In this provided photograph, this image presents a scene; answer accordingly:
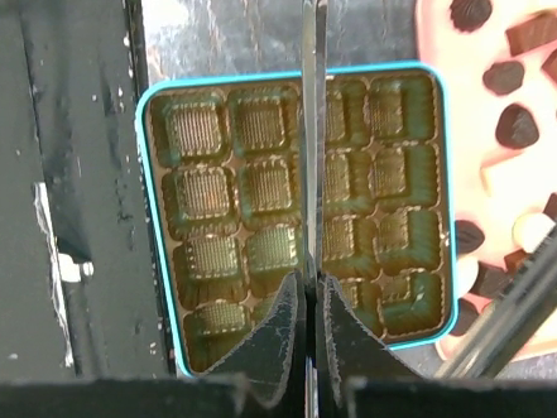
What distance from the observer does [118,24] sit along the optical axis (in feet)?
1.040

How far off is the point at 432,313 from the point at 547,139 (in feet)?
0.546

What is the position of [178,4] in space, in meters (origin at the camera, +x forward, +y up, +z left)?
(0.320, 0.130, 0.063)

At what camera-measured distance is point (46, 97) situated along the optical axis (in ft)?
1.043

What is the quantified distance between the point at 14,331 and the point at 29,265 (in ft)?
0.152

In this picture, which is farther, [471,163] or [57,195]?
[471,163]

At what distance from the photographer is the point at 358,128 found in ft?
1.105

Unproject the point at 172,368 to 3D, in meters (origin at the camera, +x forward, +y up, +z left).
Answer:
(0.362, -0.115, 0.076)

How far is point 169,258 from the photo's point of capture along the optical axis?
29.3 cm

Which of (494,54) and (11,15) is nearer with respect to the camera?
(11,15)

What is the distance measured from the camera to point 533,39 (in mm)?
341

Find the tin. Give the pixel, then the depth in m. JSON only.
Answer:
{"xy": [234, 80], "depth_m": 0.275}

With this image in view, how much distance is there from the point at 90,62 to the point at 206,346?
196 mm

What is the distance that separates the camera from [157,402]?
3.3 cm

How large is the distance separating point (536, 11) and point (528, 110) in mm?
71

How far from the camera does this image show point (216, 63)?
329 mm

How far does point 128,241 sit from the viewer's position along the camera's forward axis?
1.115ft

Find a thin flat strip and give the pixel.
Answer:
(313,66)

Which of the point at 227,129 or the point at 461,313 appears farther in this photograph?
the point at 461,313
